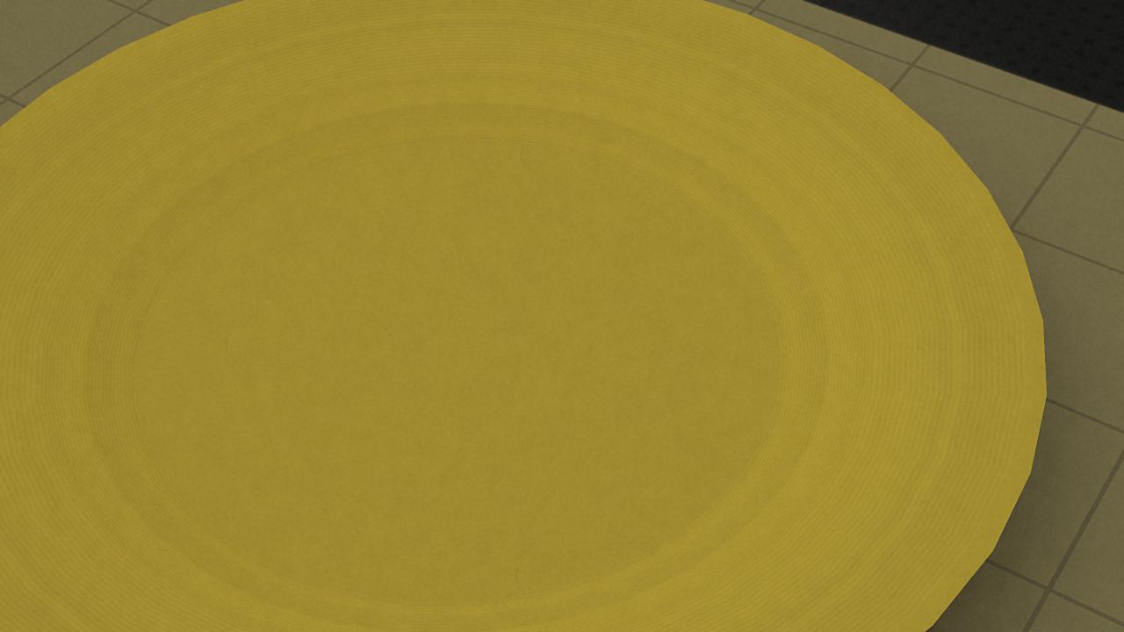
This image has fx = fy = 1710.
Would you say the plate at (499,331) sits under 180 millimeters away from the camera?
No

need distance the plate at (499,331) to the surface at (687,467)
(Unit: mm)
Roughly 43 millimeters in a straight line.

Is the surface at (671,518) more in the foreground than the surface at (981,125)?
Yes

